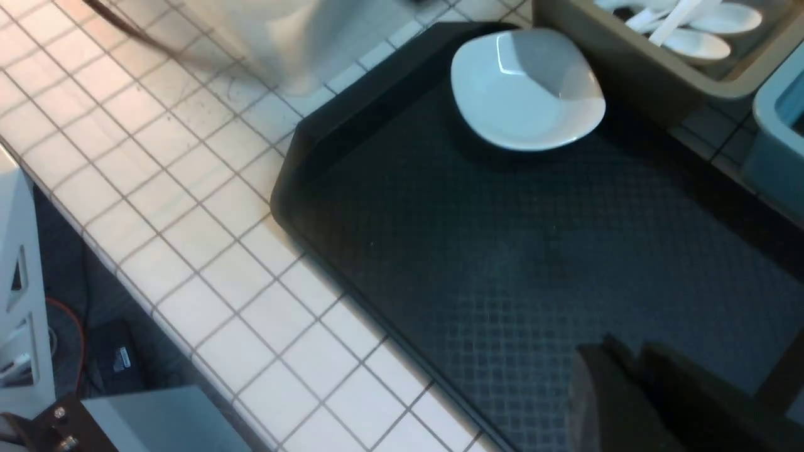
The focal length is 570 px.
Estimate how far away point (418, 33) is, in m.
0.57
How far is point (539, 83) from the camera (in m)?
0.53
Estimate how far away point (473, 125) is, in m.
0.49
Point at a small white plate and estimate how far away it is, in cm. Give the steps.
Position in the image: (526, 88)
Opposite edges: (458, 107), (592, 73)
Size in the image = sqrt((592 - 458)**2 + (107 - 73)**2) = 138 px
Actual size ~ 12.2 cm
Distance = focal length * actual size / size in the image = 570 * 12.2 / 138 = 50.4 cm
